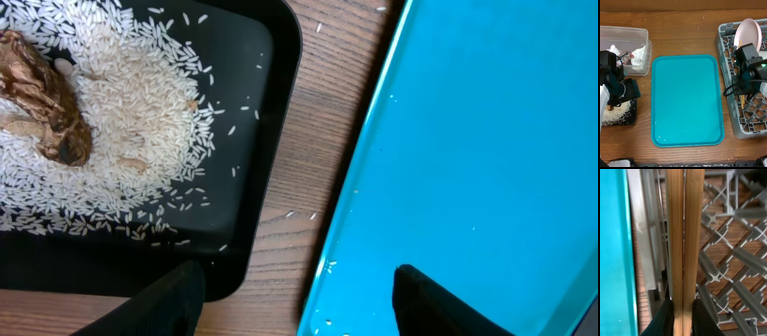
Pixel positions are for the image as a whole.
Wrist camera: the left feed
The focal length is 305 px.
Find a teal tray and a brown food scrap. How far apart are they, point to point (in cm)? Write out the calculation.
Teal tray: pixel (468, 168), depth: about 24.2 cm
Brown food scrap: pixel (47, 107), depth: about 15.4 cm
Difference in the image plane: about 26.7 cm
Depth difference = 24.2 - 15.4 = 8.8 cm
Straight-line distance = sqrt(difference in the image plane^2 + depth difference^2) = sqrt(26.7^2 + 8.8^2) = 28.1 cm
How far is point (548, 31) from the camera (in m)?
0.21
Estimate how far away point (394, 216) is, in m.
0.24
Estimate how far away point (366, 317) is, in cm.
28.1
